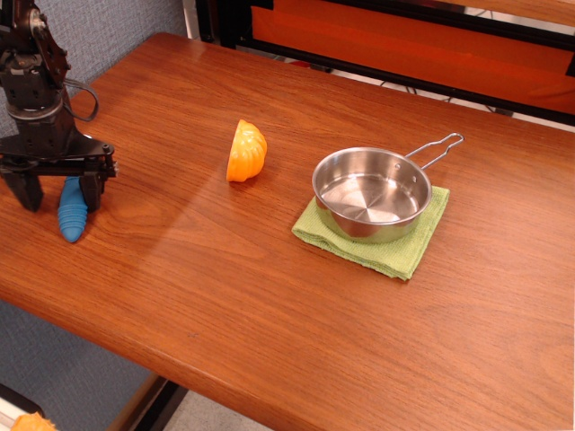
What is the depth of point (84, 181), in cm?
45.6
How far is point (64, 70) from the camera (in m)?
0.415
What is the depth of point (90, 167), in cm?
45.3
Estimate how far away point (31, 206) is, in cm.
47.6
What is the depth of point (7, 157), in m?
0.448
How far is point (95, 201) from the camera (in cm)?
47.5
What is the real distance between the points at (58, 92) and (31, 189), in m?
0.099
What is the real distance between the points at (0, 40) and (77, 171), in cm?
13.8
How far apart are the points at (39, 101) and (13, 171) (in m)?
0.080
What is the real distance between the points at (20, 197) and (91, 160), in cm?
7.2
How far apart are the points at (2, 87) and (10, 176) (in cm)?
7.9
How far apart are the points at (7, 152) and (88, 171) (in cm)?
6.3
